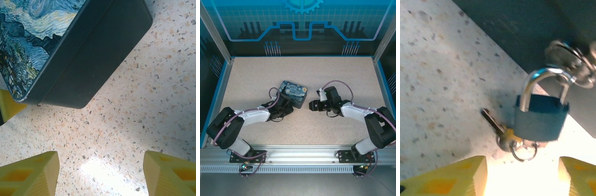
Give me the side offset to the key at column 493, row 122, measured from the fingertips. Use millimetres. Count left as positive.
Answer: 16
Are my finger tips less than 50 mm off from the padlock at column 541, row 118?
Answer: yep
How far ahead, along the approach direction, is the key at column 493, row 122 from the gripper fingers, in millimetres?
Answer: 20
